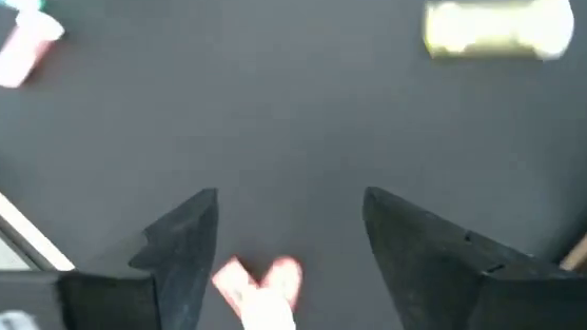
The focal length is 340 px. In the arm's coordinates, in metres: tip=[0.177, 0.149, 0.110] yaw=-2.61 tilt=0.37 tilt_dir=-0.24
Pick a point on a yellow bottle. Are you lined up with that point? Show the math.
Yellow bottle: pixel (499, 24)
Going straight down, the gripper lands at: (322, 150)
Offset right in the image ≈ 0.093 m
Offset up in the image ≈ 0.074 m
Image right, in the arm's axes = (cos(yaw), sin(yaw)) = (cos(-2.61), sin(-2.61)) = (-0.862, -0.507)
Image up, in the arm's axes = (-sin(yaw), cos(yaw)) = (0.507, -0.862)
Move = offset right * image right + offset up * image up = 0.093 * (-0.862, -0.507) + 0.074 * (0.507, -0.862) = (-0.043, -0.111) m
Target = tip + move = (0.177, 0.149) + (-0.043, -0.111) = (0.134, 0.038) m
Length of the move = sqrt((-0.043)^2 + (-0.111)^2) = 0.119 m
Lined up (within 0.02 m)? 0.119 >= 0.02, so no
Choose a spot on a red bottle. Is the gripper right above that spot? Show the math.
Red bottle: pixel (284, 279)
Going straight down, the gripper lands at: (322, 150)
Offset right in the image ≈ -0.022 m
Offset up in the image ≈ -0.085 m
Image right, in the arm's axes = (cos(yaw), sin(yaw)) = (cos(-2.61), sin(-2.61)) = (-0.862, -0.507)
Image up, in the arm's axes = (-sin(yaw), cos(yaw)) = (0.507, -0.862)
Move = offset right * image right + offset up * image up = -0.022 * (-0.862, -0.507) + (-0.085) * (0.507, -0.862) = (-0.024, 0.084) m
Target = tip + move = (0.177, 0.149) + (-0.024, 0.084) = (0.153, 0.233) m
Length of the move = sqrt((-0.024)^2 + 0.084^2) = 0.087 m
Lined up (within 0.02 m)? 0.087 >= 0.02, so no
